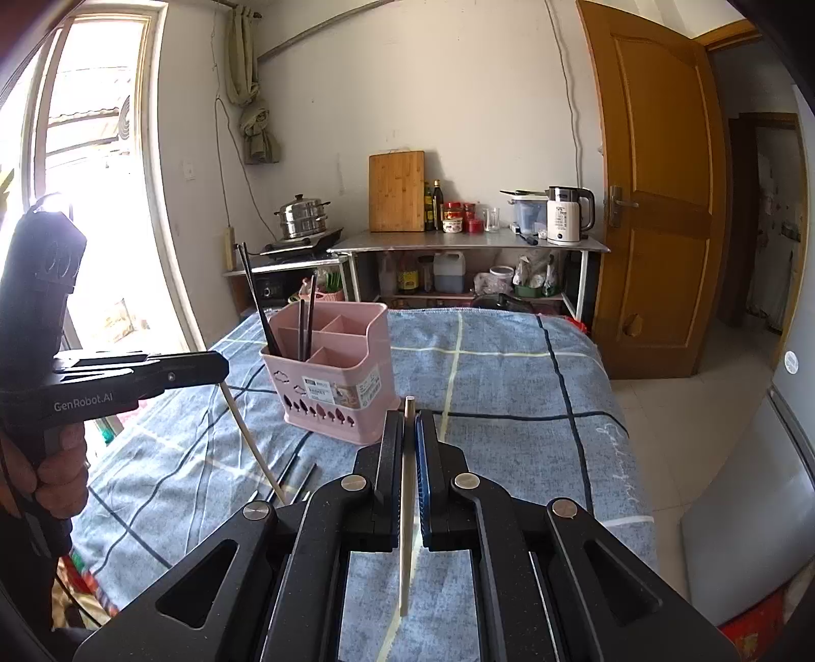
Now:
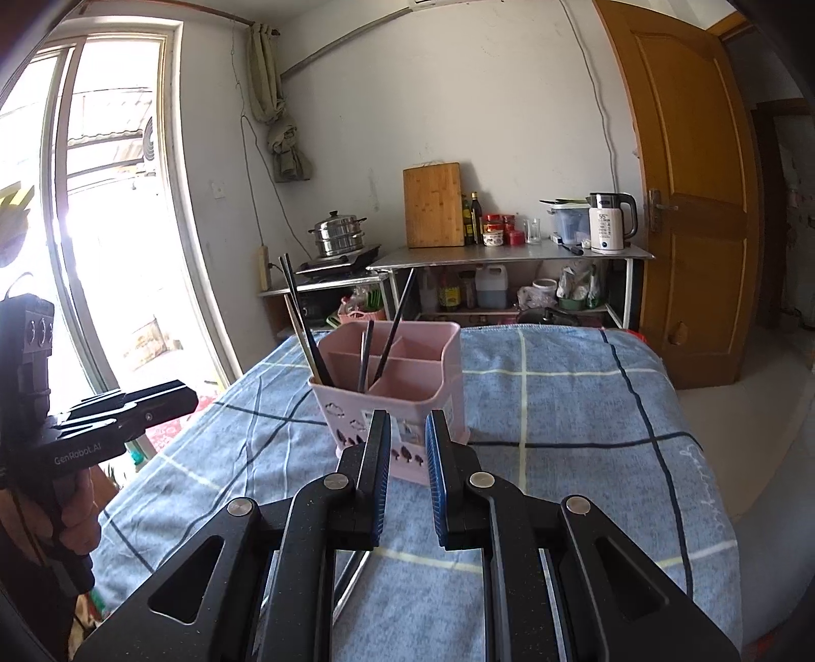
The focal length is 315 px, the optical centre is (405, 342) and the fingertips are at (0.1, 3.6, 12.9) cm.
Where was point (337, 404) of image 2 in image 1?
[283, 372]
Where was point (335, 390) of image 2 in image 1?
[281, 359]
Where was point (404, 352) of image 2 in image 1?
[342, 328]
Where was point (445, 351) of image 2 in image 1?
[370, 327]
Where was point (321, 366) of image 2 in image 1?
[271, 339]
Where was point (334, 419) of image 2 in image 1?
[281, 385]
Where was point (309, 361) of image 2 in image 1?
[264, 336]
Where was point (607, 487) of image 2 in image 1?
[519, 454]
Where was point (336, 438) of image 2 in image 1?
[284, 403]
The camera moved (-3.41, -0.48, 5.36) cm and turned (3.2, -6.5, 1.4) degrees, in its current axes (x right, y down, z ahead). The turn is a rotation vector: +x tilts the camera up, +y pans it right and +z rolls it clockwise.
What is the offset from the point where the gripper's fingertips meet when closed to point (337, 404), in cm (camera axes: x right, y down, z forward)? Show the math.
In image 1: (283, 372)
Lens distortion: too large to triangulate
Depth ≈ 30.5 cm
Right of the camera ≈ -6.7 cm
Down from the camera ≈ 6.2 cm
From the fingertips = (right, down, depth) - fingertips = (-6.7, 6.2, 30.5) - (0.1, 3.6, 12.9) = (-6.8, 2.6, 17.6) cm
Between the fingers? no
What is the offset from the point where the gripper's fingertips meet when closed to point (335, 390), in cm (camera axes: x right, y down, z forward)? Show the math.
In image 1: (281, 359)
Lens distortion: too large to triangulate
Depth ≈ 29.4 cm
Right of the camera ≈ -6.7 cm
Down from the camera ≈ 4.7 cm
From the fingertips = (right, down, depth) - fingertips = (-6.7, 4.7, 29.4) - (0.1, 3.6, 12.9) = (-6.8, 1.1, 16.5) cm
Between the fingers? no
